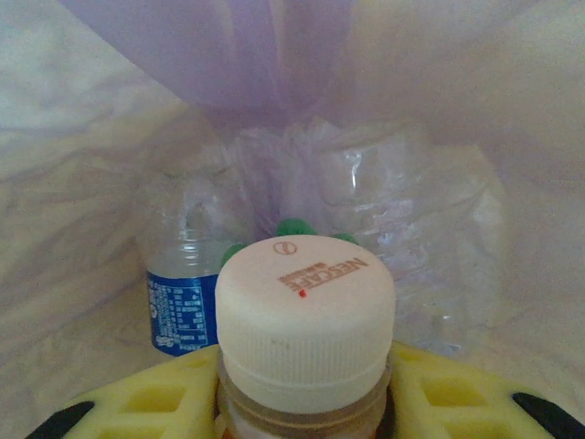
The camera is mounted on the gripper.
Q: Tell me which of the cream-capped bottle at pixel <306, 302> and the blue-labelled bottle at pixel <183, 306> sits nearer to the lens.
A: cream-capped bottle
